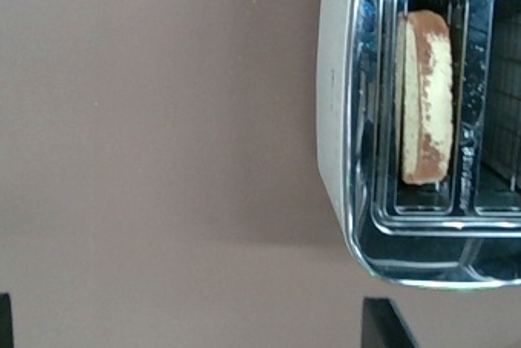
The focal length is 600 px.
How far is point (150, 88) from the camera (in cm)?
55.9
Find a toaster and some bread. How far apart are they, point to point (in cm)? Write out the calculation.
Toaster: pixel (474, 92), depth ≈ 37.5 cm
Bread: pixel (426, 100), depth ≈ 36.8 cm
Offset in the image plane ≈ 3.3 cm
Depth offset = 37.5 - 36.8 = 0.7 cm
Distance = √(offset in the image plane² + depth offset²) = √(3.3² + 0.7²) = 3.4 cm
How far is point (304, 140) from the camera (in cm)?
56.5
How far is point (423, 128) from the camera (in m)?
0.369
